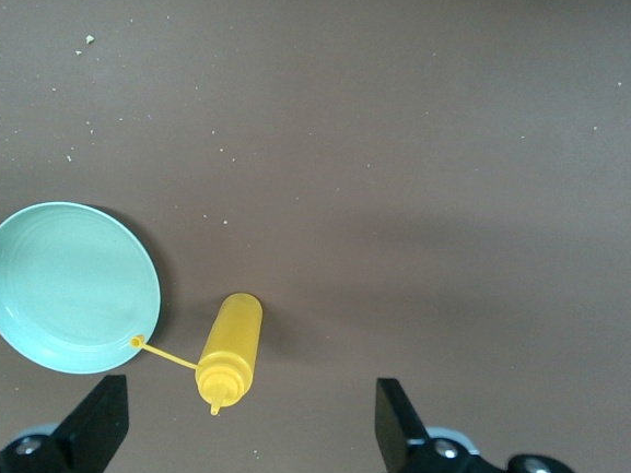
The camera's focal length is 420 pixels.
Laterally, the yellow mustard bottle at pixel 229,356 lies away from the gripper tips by 33 millimeters to the left.
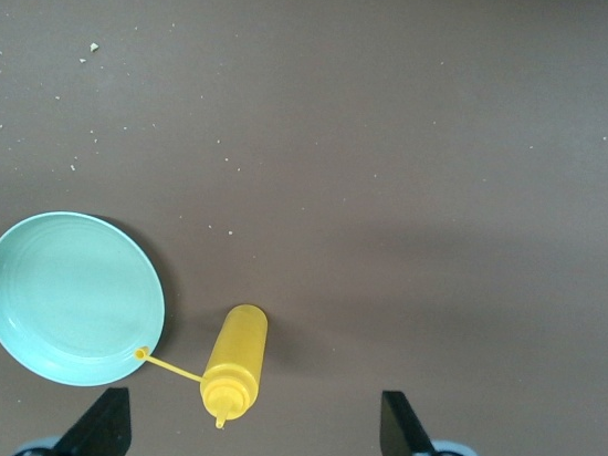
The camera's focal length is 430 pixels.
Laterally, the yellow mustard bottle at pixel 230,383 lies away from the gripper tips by 33 millimeters to the left.
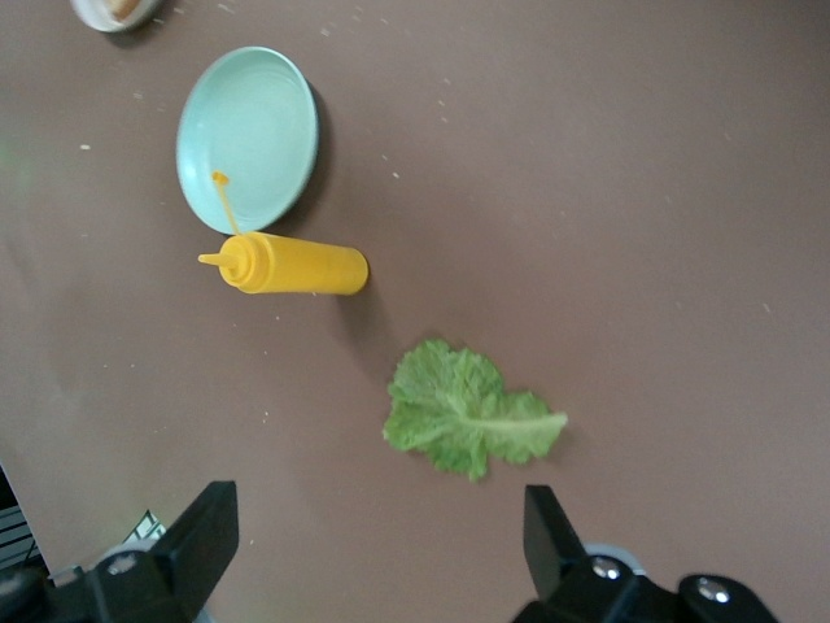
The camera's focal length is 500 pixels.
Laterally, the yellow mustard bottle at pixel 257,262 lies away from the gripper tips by 105 millimeters to the left.
